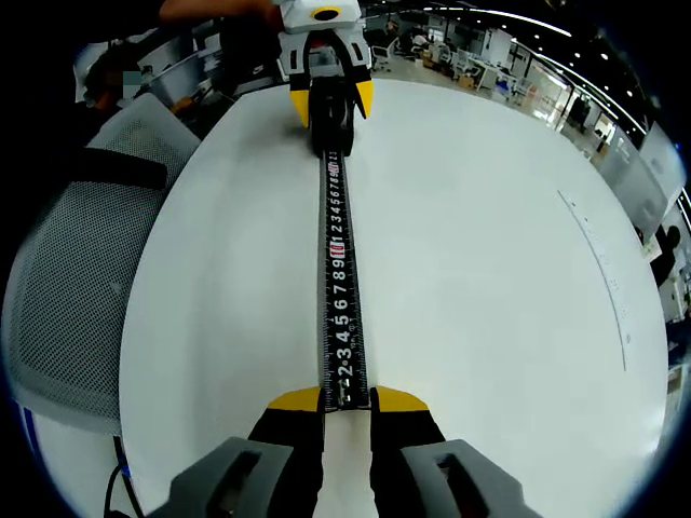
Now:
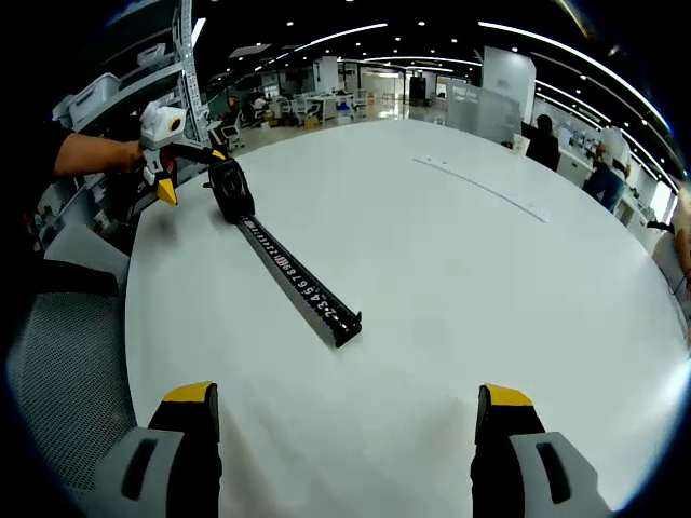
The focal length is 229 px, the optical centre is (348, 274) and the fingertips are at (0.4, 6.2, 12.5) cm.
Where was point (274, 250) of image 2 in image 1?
[339, 227]
